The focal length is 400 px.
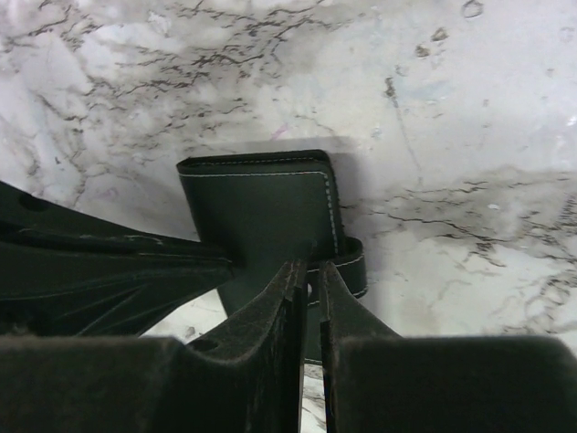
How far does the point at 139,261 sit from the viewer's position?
0.161 m

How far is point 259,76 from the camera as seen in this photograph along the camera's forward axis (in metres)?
0.159

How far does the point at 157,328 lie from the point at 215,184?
5.76 inches

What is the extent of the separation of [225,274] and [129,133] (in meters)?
0.085

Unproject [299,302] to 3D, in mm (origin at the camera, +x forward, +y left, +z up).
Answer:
(125, -4, -27)

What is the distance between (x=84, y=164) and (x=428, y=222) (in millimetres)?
185

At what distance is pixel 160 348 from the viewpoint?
0.116 ft

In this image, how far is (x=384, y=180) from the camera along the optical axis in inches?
6.17

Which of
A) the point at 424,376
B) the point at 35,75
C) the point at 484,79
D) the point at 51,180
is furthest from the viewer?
the point at 51,180

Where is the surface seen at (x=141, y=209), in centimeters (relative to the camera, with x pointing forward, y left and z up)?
(22.6, 8.0, 0.4)

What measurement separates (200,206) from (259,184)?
0.120ft

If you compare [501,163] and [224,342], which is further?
[501,163]

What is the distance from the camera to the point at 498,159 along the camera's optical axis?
134 millimetres

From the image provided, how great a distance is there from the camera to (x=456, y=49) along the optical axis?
124mm

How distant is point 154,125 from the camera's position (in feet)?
0.635

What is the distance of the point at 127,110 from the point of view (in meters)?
0.196

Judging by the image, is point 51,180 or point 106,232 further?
point 51,180

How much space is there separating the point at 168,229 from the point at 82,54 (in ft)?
0.306

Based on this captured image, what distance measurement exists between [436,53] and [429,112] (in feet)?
0.065

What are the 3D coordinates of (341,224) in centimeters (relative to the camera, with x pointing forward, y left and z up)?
(16.2, -2.2, -0.3)

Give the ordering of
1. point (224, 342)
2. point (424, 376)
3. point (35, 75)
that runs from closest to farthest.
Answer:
point (424, 376)
point (224, 342)
point (35, 75)

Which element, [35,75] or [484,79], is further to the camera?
[35,75]

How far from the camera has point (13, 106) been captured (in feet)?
0.752
